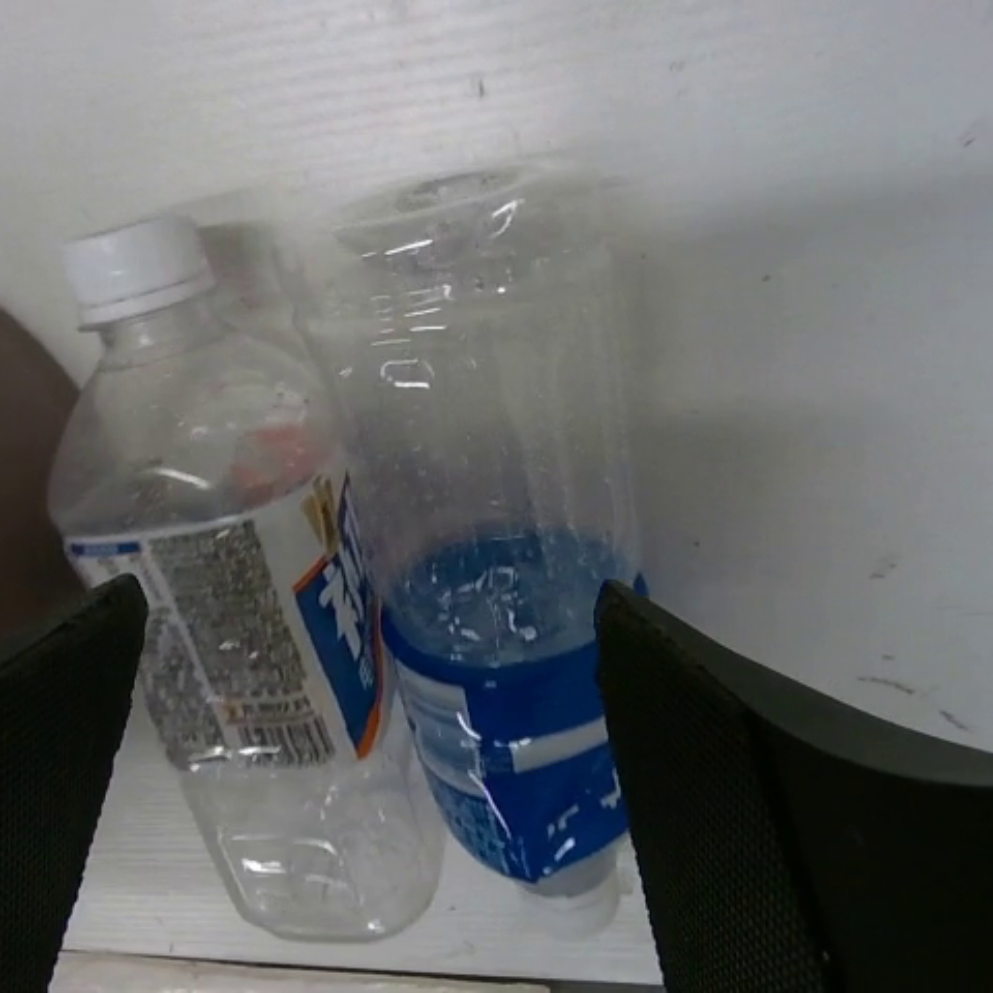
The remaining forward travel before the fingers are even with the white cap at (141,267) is 62 mm.
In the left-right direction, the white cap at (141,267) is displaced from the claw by 48 mm left.
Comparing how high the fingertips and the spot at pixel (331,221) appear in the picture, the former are lower.
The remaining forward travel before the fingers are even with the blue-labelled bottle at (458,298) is 81 mm.
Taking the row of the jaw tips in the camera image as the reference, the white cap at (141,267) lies above it.
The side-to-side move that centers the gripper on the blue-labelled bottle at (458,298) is 19 mm right.
